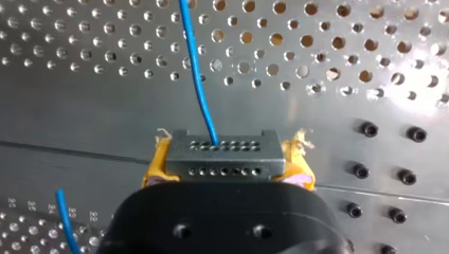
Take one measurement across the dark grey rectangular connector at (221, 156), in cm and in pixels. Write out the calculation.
Real span: about 4.2 cm
Edge pixels: (167, 156), (283, 156)
Apparent span = 283 - 167 = 116 px
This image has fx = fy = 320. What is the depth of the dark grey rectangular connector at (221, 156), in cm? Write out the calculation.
Distance = focal length * real span / apparent span = 320 * 4.2 / 116 = 11.6 cm
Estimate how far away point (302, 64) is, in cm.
21.4
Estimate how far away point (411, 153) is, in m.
0.215
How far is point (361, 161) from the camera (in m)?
0.222
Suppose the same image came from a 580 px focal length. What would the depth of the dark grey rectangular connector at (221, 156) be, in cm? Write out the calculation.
Distance = focal length * real span / apparent span = 580 * 4.2 / 116 = 21.0 cm
